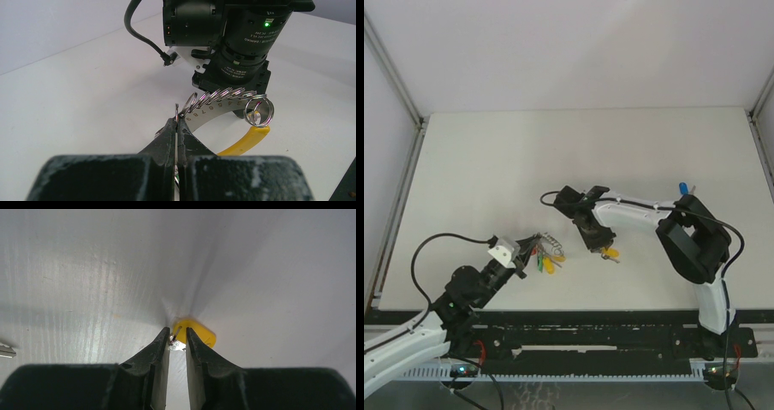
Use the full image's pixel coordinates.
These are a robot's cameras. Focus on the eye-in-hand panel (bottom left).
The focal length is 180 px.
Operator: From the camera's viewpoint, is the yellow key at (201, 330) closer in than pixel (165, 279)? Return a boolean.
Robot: false
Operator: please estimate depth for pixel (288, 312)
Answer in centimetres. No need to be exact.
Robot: around 17 centimetres
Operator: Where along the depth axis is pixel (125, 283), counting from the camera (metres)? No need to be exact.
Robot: around 0.12 metres
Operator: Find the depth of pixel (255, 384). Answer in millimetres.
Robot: around 32 millimetres
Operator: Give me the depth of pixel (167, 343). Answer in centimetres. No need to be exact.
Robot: around 12 centimetres
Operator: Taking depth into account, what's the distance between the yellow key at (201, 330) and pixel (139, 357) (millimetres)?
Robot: around 84 millimetres
